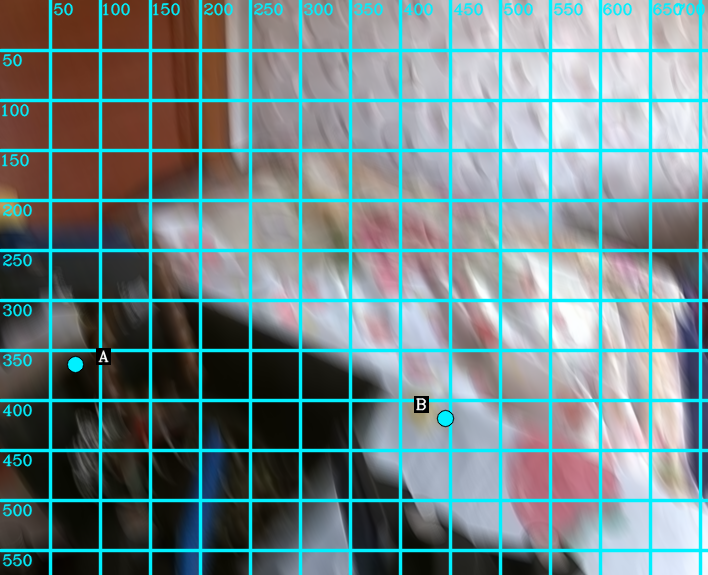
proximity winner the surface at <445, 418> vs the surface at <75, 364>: surface at <75, 364>
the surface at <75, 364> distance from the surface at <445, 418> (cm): 19.7
